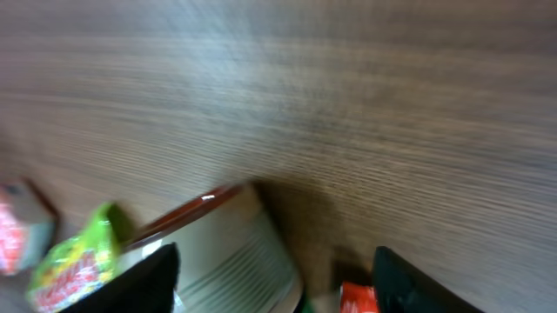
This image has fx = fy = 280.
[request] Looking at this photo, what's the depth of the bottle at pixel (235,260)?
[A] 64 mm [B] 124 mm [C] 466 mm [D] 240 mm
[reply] B
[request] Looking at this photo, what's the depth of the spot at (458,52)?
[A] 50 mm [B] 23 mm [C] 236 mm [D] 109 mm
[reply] D
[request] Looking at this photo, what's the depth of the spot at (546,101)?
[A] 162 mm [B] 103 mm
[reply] B
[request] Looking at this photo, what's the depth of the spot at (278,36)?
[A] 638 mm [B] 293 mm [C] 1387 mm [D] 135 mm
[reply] D
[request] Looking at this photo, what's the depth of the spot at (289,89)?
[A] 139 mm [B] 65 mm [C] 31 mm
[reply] A
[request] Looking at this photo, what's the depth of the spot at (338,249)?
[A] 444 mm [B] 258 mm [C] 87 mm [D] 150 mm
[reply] D
